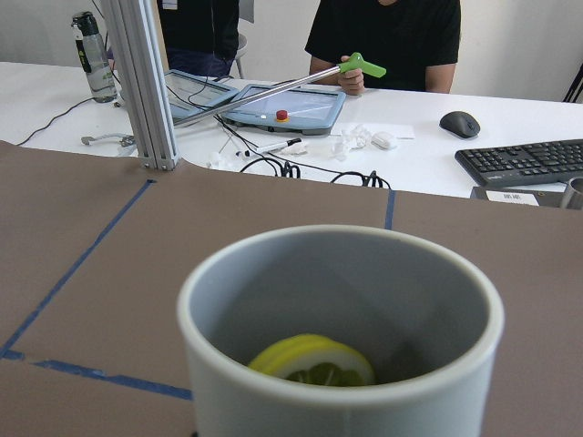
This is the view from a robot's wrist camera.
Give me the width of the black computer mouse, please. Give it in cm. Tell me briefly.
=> About 6.2 centimeters.
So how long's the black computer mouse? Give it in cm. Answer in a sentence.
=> That's around 9.3 centimeters.
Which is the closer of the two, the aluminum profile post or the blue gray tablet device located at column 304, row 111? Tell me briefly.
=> Looks like the aluminum profile post.
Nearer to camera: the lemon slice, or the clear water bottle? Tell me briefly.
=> The lemon slice.
